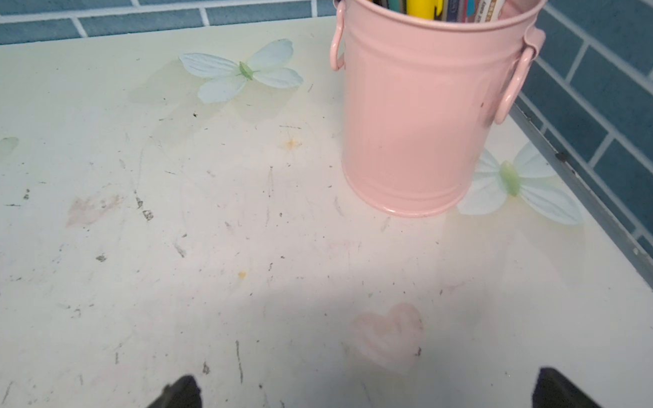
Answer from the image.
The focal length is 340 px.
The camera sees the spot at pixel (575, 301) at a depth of 180 mm.
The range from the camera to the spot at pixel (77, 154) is 264 mm.
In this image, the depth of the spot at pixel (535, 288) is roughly 186 mm.
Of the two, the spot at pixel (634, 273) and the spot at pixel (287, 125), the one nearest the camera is the spot at pixel (634, 273).
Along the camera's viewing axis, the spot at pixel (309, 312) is 184 mm out.
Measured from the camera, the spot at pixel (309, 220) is 219 mm away.
